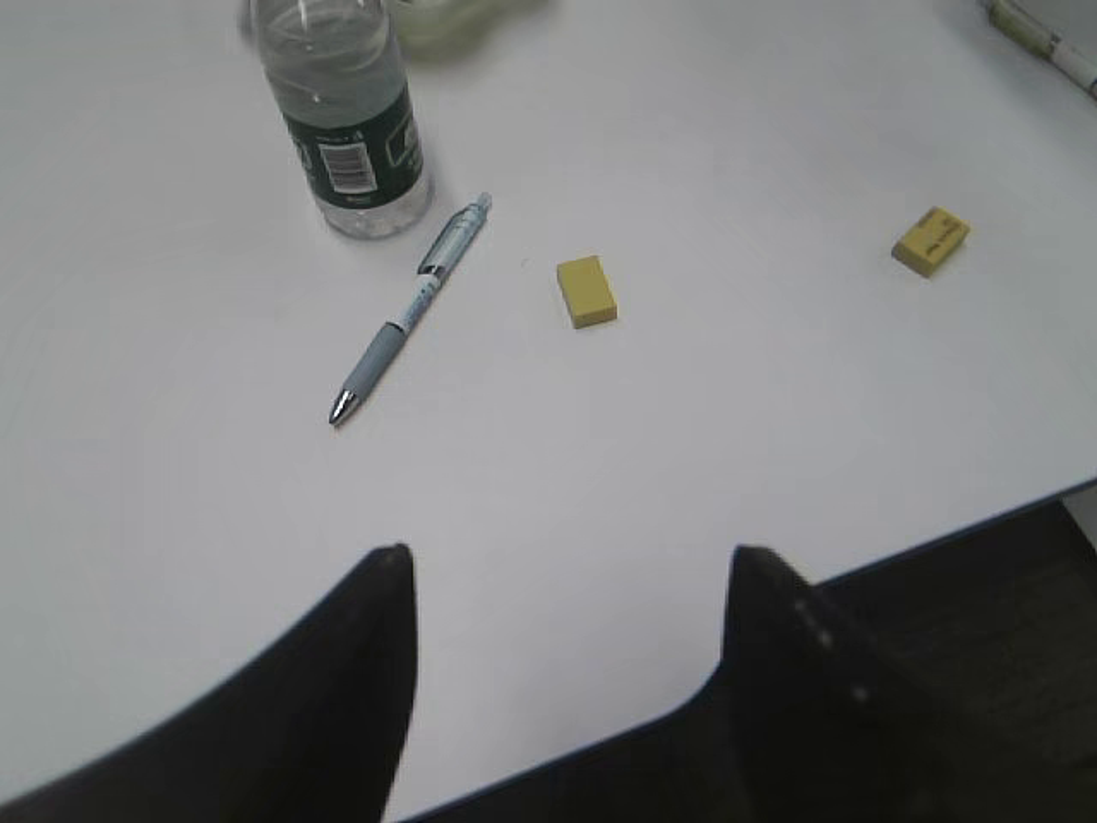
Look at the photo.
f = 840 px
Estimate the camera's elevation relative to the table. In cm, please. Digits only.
33.6
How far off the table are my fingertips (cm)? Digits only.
21.6
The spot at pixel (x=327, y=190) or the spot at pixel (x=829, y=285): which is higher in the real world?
spot at pixel (x=327, y=190)
